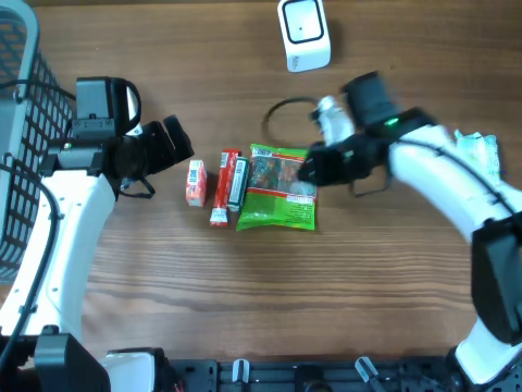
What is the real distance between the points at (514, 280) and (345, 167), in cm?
34.4
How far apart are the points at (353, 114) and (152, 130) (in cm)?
28.7
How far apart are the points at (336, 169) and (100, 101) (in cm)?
35.4
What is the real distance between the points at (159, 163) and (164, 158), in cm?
1.1
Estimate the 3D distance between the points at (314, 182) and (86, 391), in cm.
47.0
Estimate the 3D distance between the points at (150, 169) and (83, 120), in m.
0.142
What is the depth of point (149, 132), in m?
0.708
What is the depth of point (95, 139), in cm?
54.6
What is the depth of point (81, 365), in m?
0.421
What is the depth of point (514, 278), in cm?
45.3
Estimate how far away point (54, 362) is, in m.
0.395
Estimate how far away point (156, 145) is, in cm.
71.0
